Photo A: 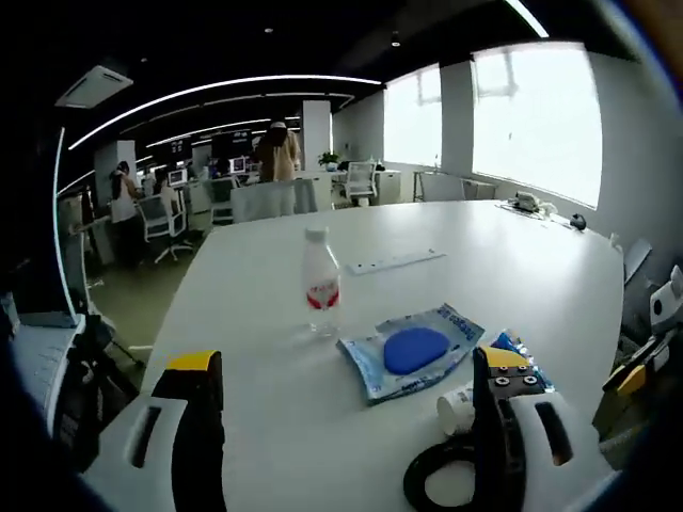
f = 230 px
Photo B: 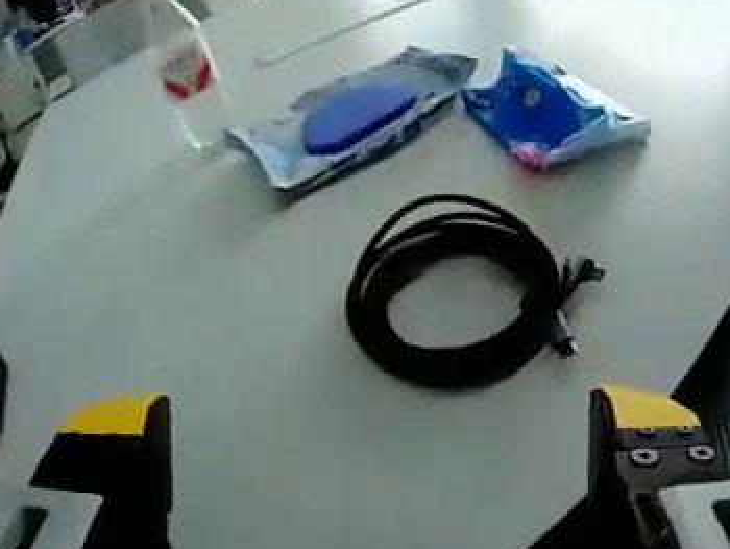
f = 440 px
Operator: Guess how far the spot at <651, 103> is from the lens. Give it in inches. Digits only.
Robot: 11.4
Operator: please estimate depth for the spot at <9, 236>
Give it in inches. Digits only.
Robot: 16.5
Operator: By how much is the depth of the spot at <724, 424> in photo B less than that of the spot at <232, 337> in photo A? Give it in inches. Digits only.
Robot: 7.6
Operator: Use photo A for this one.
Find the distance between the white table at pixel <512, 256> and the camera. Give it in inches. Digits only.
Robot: 23.4
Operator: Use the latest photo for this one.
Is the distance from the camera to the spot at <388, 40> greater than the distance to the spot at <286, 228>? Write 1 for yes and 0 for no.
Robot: 1
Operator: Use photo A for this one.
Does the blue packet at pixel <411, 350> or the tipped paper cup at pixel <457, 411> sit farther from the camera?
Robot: blue packet
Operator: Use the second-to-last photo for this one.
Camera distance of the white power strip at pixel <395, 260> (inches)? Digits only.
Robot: 23.1
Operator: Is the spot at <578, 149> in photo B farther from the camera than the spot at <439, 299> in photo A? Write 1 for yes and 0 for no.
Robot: 0
